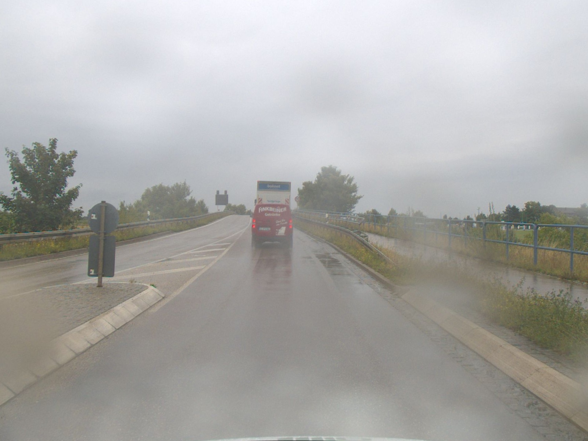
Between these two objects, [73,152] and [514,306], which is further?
[73,152]

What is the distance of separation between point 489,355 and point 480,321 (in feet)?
5.52

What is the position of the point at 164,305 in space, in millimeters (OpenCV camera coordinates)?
(-2266, 1425, 10423)

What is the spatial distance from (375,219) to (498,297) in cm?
3176

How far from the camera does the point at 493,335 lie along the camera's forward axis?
719 centimetres

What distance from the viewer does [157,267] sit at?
57.9ft

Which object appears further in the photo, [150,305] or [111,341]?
[150,305]

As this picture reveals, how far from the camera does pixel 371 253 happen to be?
2060cm

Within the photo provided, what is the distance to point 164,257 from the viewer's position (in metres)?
21.5

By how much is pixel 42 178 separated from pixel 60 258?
10.6 meters

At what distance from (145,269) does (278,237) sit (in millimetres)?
9335

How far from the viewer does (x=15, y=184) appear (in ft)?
99.9

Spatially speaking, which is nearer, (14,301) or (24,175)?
(14,301)

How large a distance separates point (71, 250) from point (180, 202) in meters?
54.0

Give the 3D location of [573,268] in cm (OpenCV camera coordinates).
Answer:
(663, 109, 1407)

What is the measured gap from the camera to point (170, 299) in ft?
36.1

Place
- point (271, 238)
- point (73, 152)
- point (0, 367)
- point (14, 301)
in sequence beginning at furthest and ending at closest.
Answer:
point (73, 152) > point (271, 238) > point (14, 301) > point (0, 367)

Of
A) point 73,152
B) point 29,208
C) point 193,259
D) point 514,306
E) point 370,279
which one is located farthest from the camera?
point 73,152

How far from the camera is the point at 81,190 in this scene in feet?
102

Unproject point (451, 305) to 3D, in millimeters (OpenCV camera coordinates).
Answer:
(2574, 1319, 9714)

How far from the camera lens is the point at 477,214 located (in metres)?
19.2

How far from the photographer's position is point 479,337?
24.3 feet

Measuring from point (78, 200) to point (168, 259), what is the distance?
12.6 m
